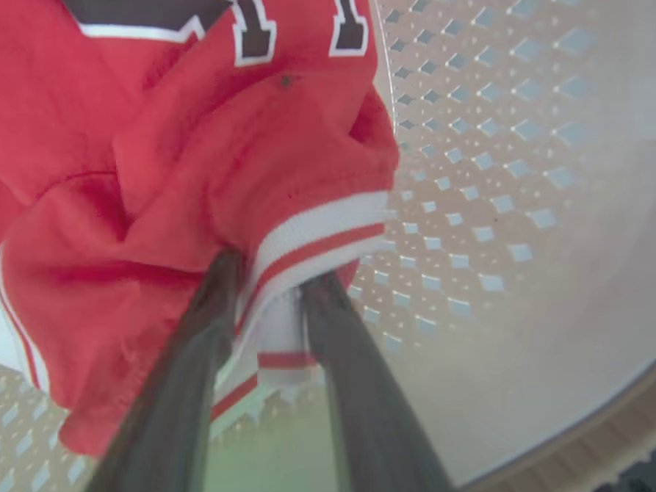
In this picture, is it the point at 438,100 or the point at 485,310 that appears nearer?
the point at 485,310

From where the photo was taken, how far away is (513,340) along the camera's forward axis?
0.124 m

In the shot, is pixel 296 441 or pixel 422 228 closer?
pixel 296 441

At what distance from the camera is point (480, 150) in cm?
16.7

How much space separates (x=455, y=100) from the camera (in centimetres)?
17.5

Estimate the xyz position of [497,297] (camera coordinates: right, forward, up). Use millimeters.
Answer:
(59, 138, -18)

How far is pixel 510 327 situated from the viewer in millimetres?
127

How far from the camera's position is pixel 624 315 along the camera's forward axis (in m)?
0.111

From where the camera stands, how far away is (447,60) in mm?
172

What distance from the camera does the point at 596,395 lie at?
10.1cm

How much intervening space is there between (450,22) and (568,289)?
120 mm

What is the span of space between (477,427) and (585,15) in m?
0.128

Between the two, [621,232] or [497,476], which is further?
[621,232]

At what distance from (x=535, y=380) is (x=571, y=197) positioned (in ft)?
0.208

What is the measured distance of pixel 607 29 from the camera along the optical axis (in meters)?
0.114

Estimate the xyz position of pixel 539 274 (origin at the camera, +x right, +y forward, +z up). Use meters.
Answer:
(0.071, 0.133, -0.009)

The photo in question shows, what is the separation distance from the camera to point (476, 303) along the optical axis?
14.1cm

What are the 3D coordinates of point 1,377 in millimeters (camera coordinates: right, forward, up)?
(-150, 147, -61)

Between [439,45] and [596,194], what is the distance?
3.75 inches

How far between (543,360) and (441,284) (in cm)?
4.8

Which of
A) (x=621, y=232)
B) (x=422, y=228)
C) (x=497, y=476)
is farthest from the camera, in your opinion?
(x=422, y=228)

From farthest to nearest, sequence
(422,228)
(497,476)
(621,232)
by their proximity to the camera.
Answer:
(422,228), (621,232), (497,476)
